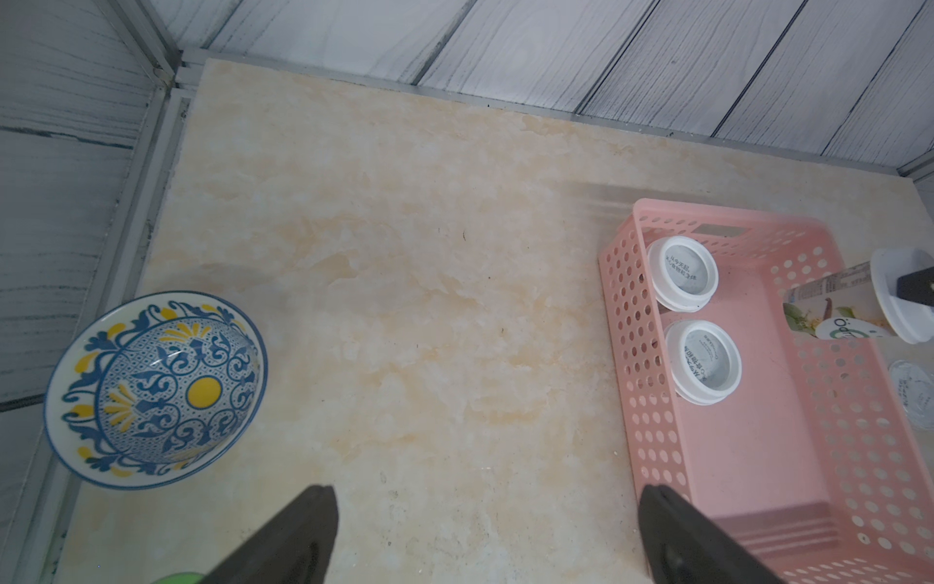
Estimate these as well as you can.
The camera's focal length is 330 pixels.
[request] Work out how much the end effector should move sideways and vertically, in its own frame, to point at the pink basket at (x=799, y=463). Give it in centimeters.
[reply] right 34.8 and down 21.2
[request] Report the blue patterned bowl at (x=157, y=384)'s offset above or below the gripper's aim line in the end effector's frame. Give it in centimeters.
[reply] down 7.2
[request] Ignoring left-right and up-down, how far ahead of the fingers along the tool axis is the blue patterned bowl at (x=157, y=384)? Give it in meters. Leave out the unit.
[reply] 0.134
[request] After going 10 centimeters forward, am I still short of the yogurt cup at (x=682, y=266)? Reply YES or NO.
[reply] YES
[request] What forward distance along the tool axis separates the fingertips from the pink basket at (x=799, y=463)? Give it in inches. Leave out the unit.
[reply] 7.1
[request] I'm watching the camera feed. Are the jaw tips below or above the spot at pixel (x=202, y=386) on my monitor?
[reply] below
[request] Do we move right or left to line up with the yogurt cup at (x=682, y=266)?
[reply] right
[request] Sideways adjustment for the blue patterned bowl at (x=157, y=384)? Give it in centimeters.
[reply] left 24.2
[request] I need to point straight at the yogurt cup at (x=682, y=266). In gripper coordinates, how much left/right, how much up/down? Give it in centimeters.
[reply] right 19.9 and down 2.3
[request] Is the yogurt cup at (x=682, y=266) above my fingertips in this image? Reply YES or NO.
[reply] YES
